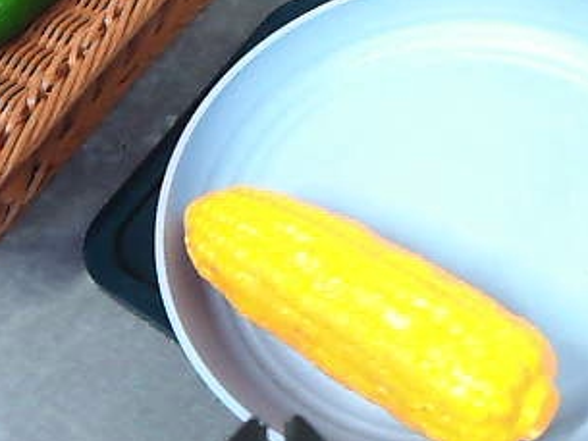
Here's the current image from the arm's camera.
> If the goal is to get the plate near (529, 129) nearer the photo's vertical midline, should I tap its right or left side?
right
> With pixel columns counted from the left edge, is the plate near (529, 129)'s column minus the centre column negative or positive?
positive
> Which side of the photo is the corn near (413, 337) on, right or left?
right
